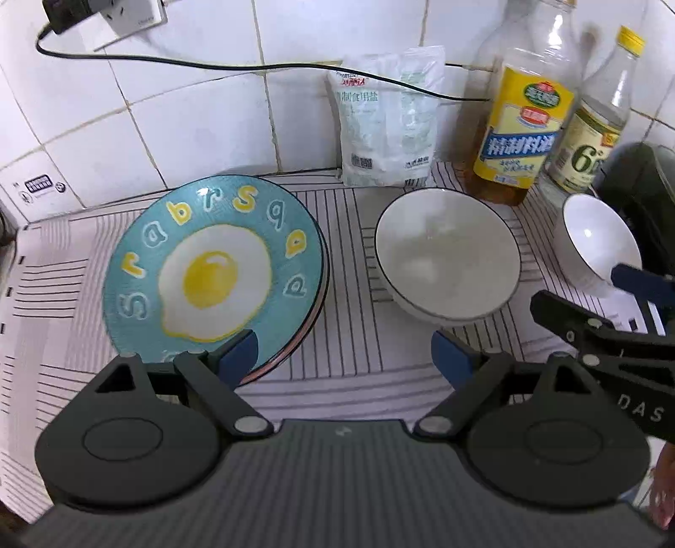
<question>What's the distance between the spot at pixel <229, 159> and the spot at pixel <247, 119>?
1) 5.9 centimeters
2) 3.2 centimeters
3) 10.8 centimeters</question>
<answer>1)</answer>
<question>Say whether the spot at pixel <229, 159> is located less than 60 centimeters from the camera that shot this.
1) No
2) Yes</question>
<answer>2)</answer>
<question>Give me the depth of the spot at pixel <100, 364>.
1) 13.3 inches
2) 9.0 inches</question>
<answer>2)</answer>
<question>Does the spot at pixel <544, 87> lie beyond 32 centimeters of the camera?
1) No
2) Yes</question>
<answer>1)</answer>
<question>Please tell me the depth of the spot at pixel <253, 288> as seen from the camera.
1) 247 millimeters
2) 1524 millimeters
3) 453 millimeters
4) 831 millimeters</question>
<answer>1)</answer>
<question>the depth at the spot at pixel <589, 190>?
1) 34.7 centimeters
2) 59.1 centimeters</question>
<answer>1)</answer>
